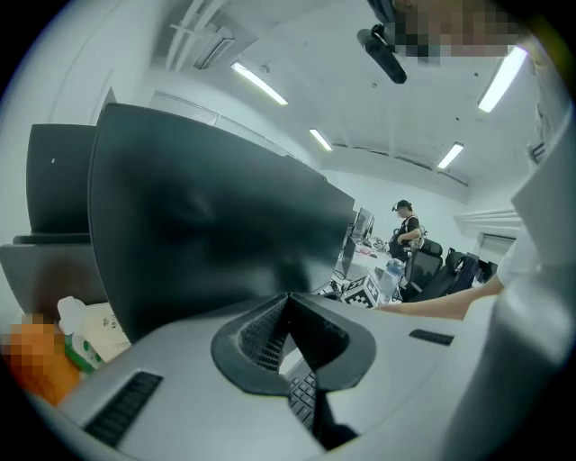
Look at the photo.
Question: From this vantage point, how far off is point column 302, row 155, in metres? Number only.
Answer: 4.05

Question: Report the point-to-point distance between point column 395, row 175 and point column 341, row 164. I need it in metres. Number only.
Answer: 1.89

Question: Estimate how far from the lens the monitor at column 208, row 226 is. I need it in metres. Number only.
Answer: 0.14

